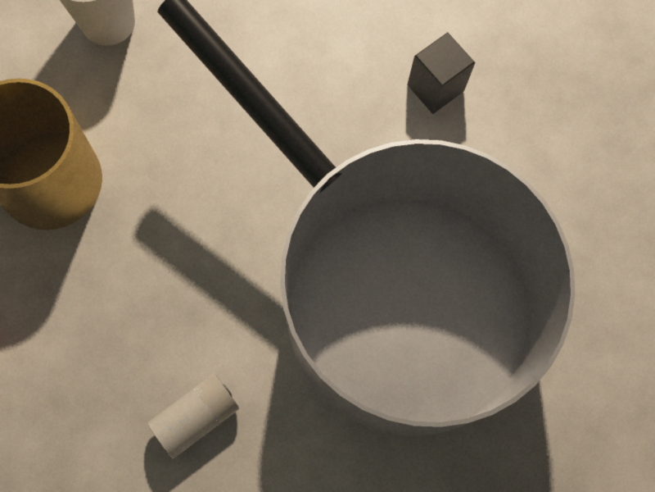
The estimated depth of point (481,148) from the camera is 77.2 centimeters.
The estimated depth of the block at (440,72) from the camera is 73.0 centimeters.
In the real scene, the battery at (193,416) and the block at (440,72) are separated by 32.8 centimeters, point to point.
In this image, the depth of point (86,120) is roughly 76.9 centimeters.
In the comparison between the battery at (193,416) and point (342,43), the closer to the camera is the battery at (193,416).
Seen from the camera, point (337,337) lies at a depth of 71.9 centimeters.
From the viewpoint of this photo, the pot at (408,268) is 73.7 centimeters away.
